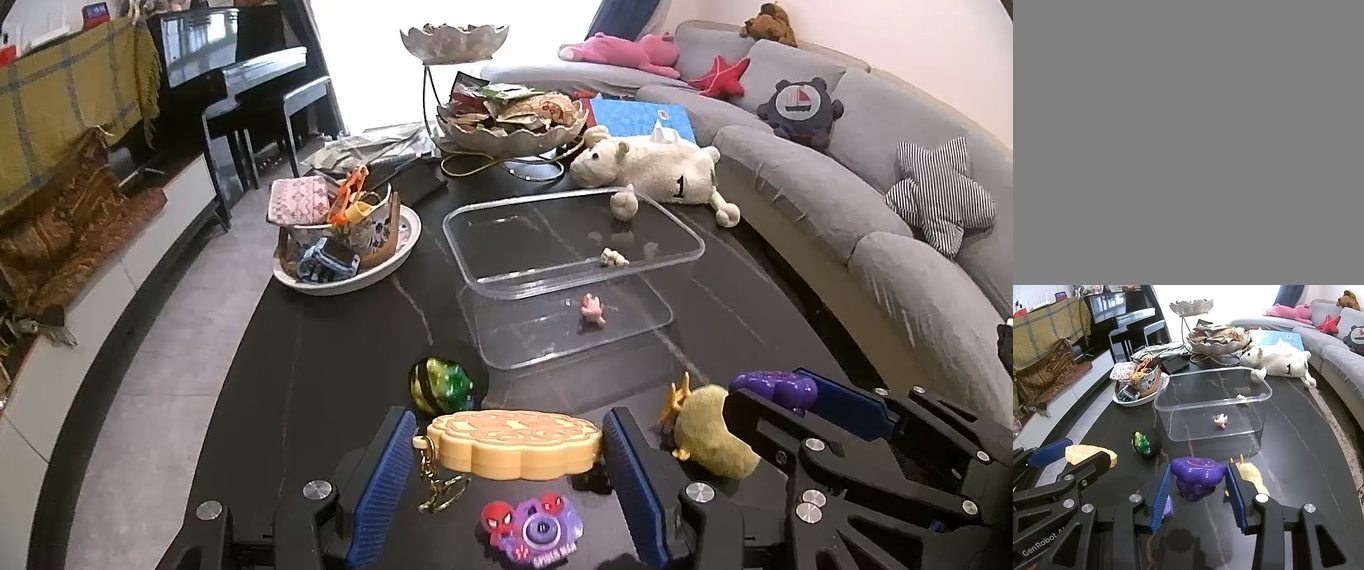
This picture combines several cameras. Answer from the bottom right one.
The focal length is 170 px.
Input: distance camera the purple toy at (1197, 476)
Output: That's 10.2 cm.
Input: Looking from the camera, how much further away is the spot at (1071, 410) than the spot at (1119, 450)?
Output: 77.8 cm farther.
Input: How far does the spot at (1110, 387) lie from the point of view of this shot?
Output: The camera is 166.5 cm from the spot at (1110, 387).
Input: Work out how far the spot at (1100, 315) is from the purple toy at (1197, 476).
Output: I get 212.7 cm.
